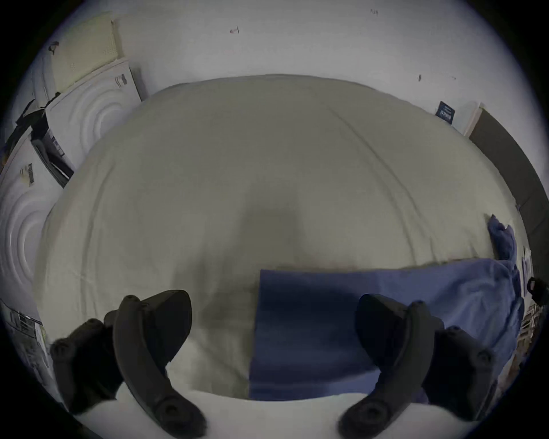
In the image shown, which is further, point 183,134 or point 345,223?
point 183,134

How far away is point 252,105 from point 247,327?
35.5cm

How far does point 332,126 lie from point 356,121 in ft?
0.234

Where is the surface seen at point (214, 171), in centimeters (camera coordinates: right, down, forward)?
(-6.6, -5.3, 16.4)

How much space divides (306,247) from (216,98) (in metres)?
0.425

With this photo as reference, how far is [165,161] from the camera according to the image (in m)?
0.181

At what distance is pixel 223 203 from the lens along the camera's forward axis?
140 mm

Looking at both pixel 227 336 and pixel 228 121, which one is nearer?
pixel 227 336

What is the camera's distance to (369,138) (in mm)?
207

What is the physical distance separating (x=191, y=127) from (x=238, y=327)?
11.59 inches

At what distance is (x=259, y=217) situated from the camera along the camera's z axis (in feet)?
0.435

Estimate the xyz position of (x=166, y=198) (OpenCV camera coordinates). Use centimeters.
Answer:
(-11.5, -2.3, 14.7)

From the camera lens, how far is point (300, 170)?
162mm

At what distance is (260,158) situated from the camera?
0.565 feet

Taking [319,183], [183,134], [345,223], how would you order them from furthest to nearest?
[183,134], [319,183], [345,223]

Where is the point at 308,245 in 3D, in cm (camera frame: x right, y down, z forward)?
(2.6, 1.9, 11.9)

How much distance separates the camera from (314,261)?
4.43 inches

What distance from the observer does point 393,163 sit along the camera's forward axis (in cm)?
17.6

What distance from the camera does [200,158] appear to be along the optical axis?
17.7 centimetres

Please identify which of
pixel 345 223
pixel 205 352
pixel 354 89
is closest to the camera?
pixel 205 352

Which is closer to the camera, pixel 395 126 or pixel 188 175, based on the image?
pixel 188 175

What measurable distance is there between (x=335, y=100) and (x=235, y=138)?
0.972ft

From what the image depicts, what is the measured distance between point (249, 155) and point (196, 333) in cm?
18.0
